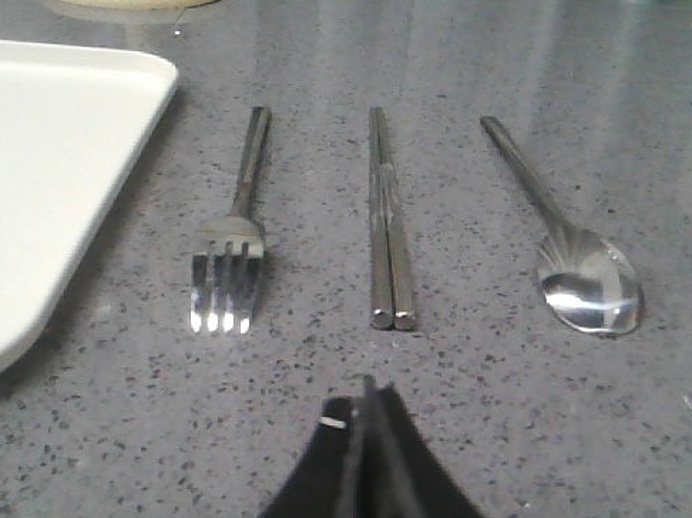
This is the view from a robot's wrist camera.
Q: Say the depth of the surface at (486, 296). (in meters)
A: About 0.246 meters from the camera.
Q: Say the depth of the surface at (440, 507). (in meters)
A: About 0.078 meters from the camera.
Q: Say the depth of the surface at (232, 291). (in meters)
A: About 0.230 meters from the camera.
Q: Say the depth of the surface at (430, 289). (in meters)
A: About 0.246 meters from the camera.
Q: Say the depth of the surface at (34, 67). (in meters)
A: About 0.386 meters from the camera.
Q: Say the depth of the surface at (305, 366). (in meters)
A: About 0.209 meters from the camera.
